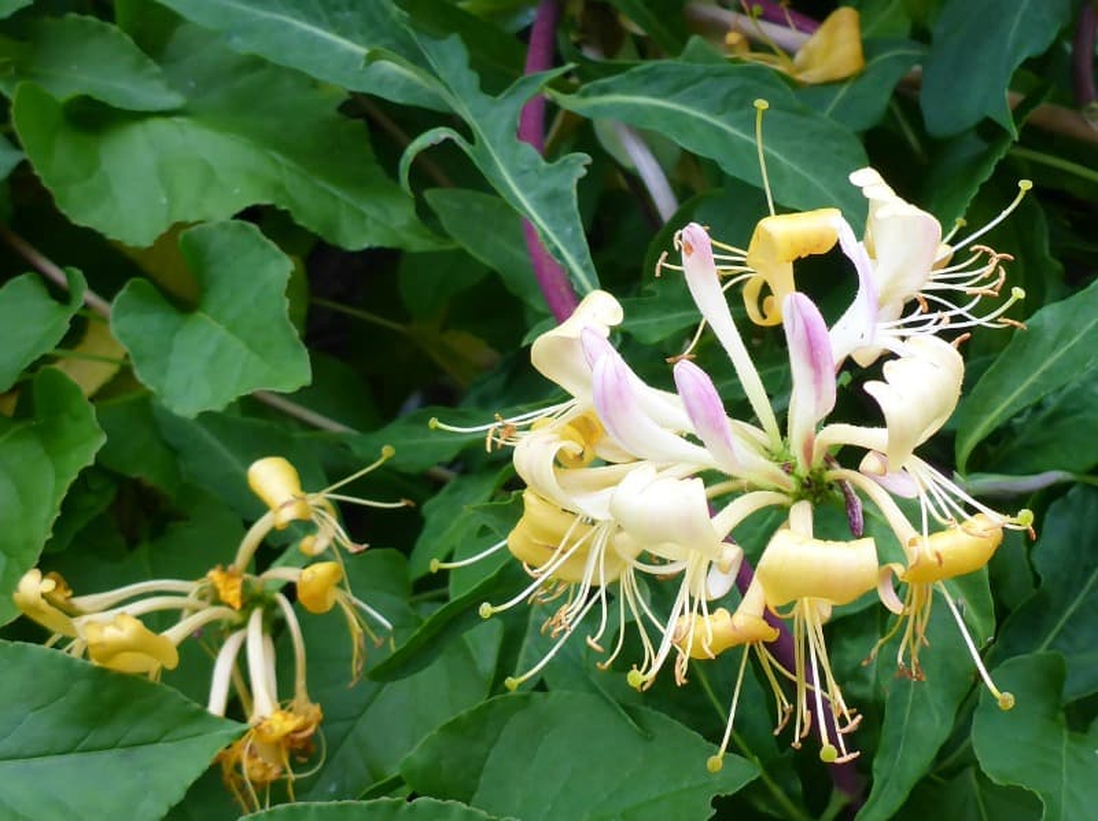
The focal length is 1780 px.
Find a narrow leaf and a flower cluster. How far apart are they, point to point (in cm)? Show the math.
Narrow leaf: pixel (732, 126), depth ≈ 29.0 cm
Flower cluster: pixel (734, 468), depth ≈ 23.0 cm
Difference in the image plane ≈ 5.4 cm
Depth difference = 29.0 - 23.0 = 6.0 cm
Total distance = √(difference in the image plane² + depth difference²) = √(5.4² + 6.0²) = 8.1 cm
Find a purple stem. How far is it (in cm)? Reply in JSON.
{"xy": [788, 661], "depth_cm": 25.8}
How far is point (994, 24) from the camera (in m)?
0.292
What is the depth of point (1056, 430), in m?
0.277
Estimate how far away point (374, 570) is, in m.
0.315
